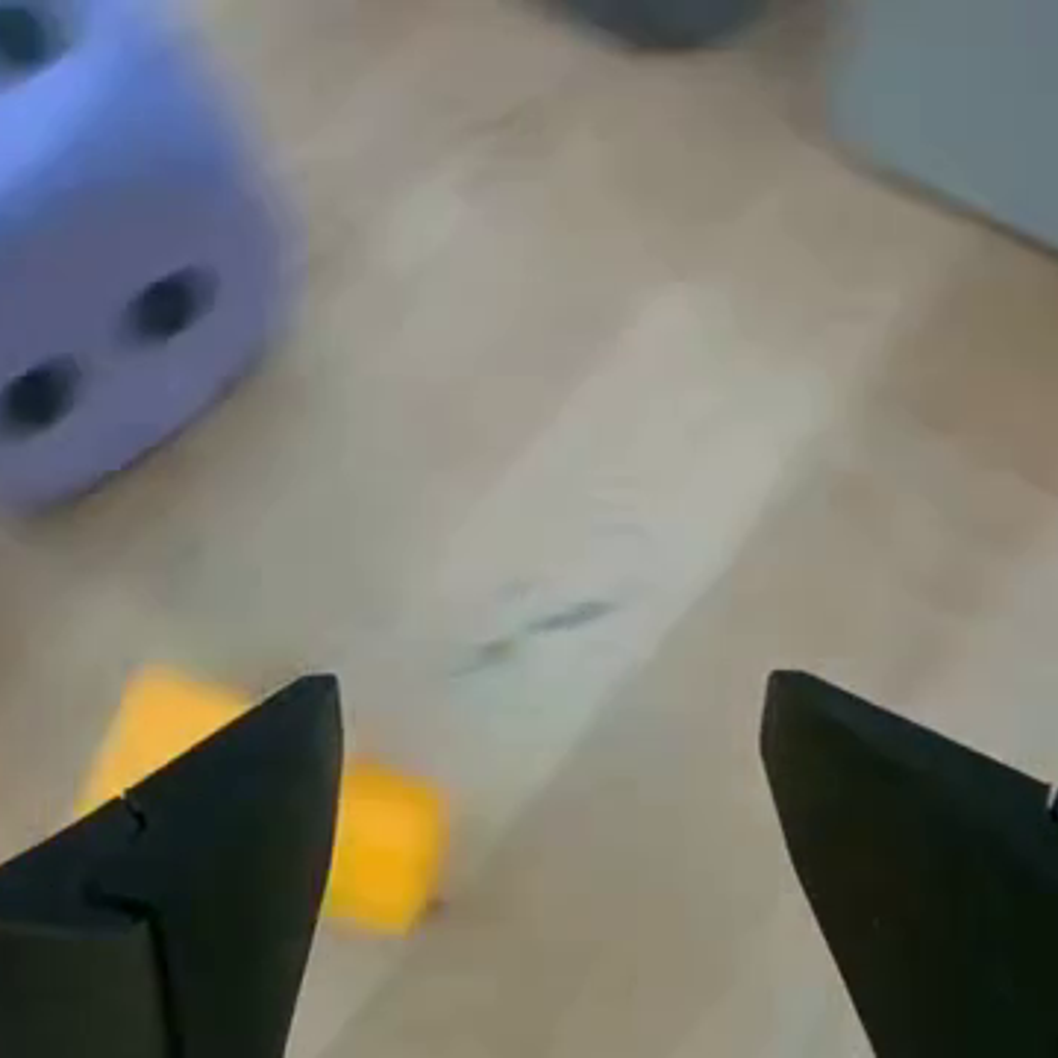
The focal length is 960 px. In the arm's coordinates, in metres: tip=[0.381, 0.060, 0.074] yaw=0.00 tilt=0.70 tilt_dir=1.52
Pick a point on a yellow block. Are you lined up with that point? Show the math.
Yellow block: pixel (386, 847)
Going straight down, the gripper lands at: (493, 777)
Gap right in the image ~ -0.020 m
Gap up in the image ~ -0.014 m
Image right, in the arm's axes = (cos(yaw), sin(yaw)) = (cos(0.00), sin(0.00)) = (1.000, 0.000)
Image up, in the arm's axes = (-sin(yaw), cos(yaw)) = (0.000, 1.000)
Move = gap right * image right + gap up * image up = -0.020 * (1.000, 0.000) + (-0.014) * (0.000, 1.000) = (-0.020, -0.014) m
Goal = tip + move = (0.381, 0.060) + (-0.020, -0.014) = (0.361, 0.046) m
Distance to move = sqrt((-0.020)**2 + (-0.014)**2) = 0.024 m
Lined up (within 0.02 m)? 0.024 >= 0.02, so no
